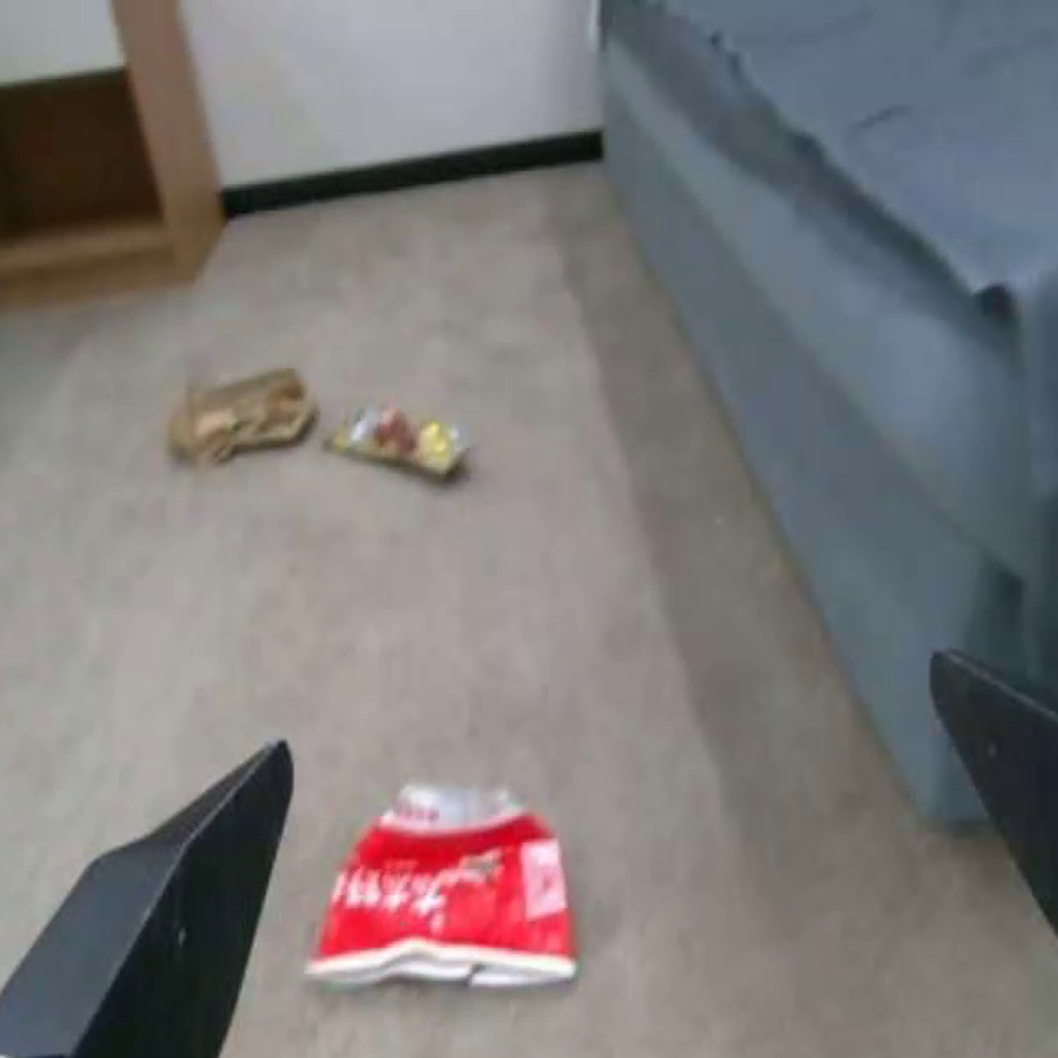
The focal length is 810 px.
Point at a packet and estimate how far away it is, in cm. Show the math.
Pixel: (453, 890)
Edge pixels: (335, 883), (567, 888)
Span in pixels = sqrt((567 - 335)^2 + (888 - 883)^2) = 232 px
Physical span ≈ 15.2 cm
Distance = focal length * physical span / span in pixels = 810 * 15.2 / 232 = 53.1 cm
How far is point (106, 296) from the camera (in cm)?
141.9
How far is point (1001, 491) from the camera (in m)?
0.39
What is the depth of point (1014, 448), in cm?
37.0
